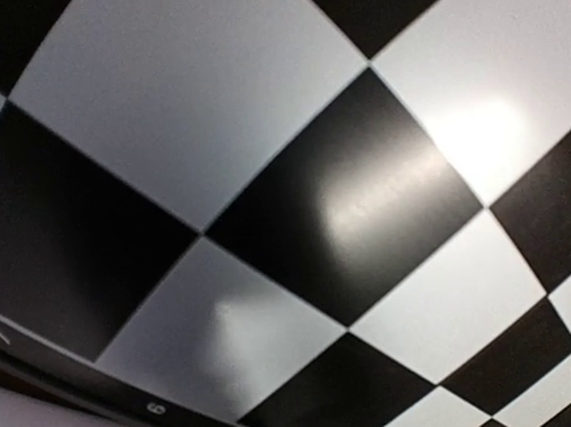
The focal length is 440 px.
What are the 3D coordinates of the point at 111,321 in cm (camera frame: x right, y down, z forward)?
(-2.7, 1.6, 6.4)

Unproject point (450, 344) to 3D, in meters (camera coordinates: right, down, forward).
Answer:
(0.033, 0.026, 0.082)

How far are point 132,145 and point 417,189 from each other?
40mm

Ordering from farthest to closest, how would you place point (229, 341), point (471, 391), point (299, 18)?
point (471, 391) > point (229, 341) > point (299, 18)

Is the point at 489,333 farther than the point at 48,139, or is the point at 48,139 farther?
the point at 489,333

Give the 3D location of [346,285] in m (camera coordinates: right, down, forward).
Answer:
(0.010, 0.011, 0.069)

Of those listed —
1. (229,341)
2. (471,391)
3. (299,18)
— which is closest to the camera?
(299,18)

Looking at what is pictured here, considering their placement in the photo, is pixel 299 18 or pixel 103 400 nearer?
pixel 299 18

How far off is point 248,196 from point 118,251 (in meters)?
0.02

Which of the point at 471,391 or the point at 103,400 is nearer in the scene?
the point at 103,400

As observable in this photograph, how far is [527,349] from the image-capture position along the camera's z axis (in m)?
0.09

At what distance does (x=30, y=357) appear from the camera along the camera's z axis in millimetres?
65

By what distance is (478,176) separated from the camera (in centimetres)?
6.3

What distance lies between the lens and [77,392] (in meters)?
0.07

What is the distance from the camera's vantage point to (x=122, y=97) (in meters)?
0.05

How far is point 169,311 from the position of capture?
0.07 meters

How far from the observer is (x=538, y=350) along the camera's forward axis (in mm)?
91

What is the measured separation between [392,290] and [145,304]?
0.132ft

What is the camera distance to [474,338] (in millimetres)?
83

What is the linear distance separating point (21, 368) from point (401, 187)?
7.0cm

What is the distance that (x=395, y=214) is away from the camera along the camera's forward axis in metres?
0.06
